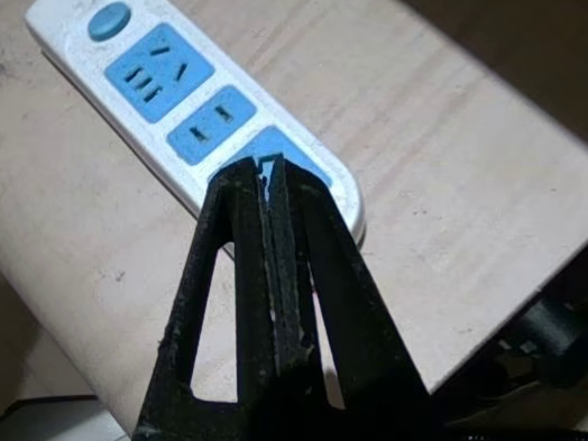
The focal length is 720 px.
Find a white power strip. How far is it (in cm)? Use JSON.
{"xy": [194, 115], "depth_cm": 28.9}
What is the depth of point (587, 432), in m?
0.92
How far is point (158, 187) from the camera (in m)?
0.31
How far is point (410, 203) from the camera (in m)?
0.29
